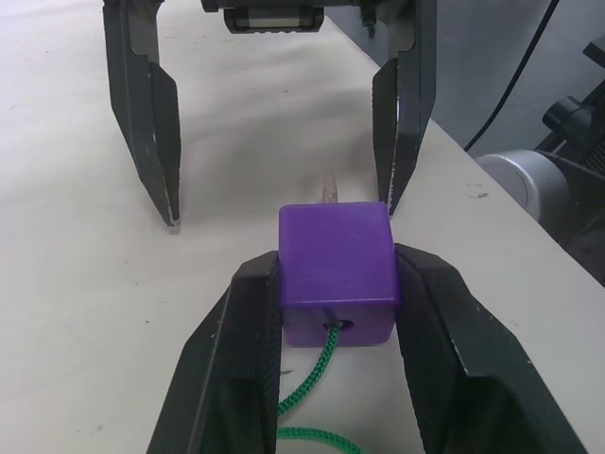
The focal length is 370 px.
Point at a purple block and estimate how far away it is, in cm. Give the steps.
Location: (337, 250)
Edges: (336, 203), (342, 345)
Size in the image = sqrt((342 - 336)^2 + (345 - 203)^2) = 142 px
True size ≈ 3.8 cm
Depth = focal length * true size / size in the image = 370 * 3.8 / 142 = 9.9 cm
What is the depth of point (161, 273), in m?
0.12
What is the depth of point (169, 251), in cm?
12.2
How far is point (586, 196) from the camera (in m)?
0.28
